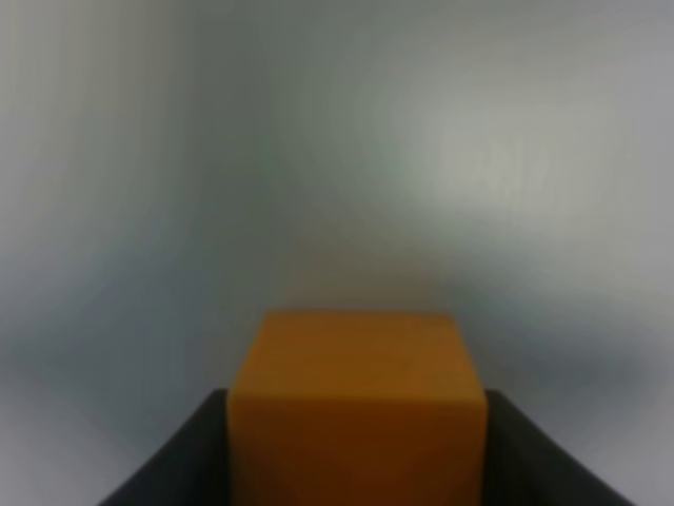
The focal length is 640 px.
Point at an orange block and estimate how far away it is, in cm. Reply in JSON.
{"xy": [356, 408], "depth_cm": 9.8}
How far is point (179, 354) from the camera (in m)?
0.14
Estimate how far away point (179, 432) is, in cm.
10.1
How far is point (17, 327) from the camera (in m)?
0.14
